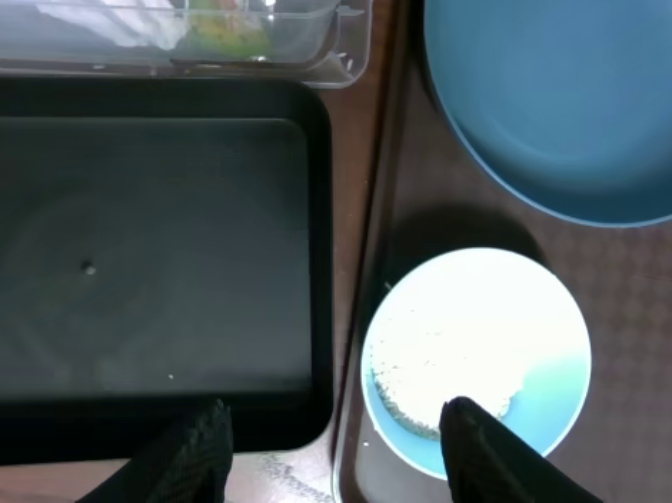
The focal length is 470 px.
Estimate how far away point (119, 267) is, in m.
0.261
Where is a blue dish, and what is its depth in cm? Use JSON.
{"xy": [612, 99], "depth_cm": 28.2}
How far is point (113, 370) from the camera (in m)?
0.264
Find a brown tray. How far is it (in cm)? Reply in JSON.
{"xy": [645, 276], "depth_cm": 29.2}
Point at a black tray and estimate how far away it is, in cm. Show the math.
Pixel: (102, 209)
Opposite edges: (102, 80), (102, 457)
Span in pixels = 457 − 80 = 377 px
Actual span ≈ 19.3 cm
Depth = focal length × actual span / span in pixels = 470 × 19.3 / 377 = 24.1 cm
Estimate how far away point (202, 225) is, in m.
0.265
